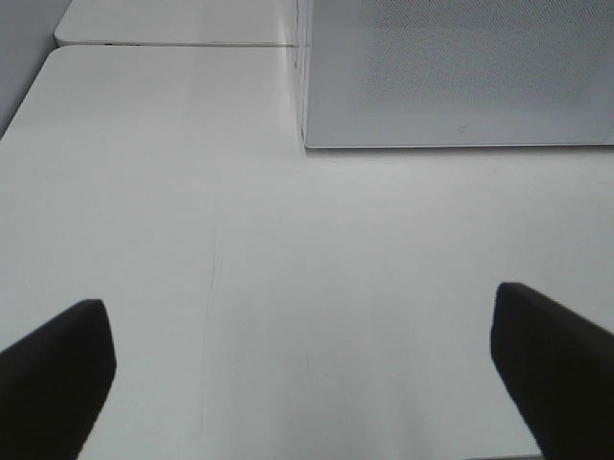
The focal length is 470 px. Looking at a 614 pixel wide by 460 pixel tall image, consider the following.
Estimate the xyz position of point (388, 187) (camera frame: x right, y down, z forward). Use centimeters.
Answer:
(9.2, -2.4, 52.3)

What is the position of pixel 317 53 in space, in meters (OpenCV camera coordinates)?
(0.011, -0.149, 0.452)

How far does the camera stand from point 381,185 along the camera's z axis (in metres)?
0.524

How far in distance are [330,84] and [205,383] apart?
0.977ft

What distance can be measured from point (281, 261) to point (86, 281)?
6.94 inches

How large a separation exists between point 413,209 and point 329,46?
18.7 cm

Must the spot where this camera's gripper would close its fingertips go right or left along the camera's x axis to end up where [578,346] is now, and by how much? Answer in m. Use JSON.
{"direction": "right", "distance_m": 0.051}

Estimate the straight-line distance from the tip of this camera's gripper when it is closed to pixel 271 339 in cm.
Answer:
28.9

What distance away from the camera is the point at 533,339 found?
0.339 ft

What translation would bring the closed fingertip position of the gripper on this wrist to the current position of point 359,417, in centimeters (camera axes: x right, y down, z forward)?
(4.1, 12.4, 23.6)

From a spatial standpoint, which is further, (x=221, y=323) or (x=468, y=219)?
(x=468, y=219)

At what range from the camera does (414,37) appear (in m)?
0.448

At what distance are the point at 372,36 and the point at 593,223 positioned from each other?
29.9 cm

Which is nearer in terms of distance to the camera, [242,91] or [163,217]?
[163,217]

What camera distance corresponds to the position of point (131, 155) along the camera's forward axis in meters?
0.545

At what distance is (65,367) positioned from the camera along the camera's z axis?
9.9 centimetres

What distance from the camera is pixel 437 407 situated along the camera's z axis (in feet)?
1.195

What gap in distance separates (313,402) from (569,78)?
0.412 meters

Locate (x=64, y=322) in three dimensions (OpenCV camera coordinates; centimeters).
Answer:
(-5.1, 2.4, 10.2)

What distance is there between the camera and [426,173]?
1.770ft

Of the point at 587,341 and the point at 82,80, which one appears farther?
the point at 82,80

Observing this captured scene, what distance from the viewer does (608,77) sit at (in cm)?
49.8

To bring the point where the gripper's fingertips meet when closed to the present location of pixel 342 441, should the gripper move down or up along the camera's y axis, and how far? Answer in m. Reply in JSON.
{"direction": "down", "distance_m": 0.136}

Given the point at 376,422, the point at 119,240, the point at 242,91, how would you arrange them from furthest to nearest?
1. the point at 242,91
2. the point at 119,240
3. the point at 376,422

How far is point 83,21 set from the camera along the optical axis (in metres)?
0.748

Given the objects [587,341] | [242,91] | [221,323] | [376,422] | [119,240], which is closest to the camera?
[587,341]

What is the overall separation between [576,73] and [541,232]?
0.168 m
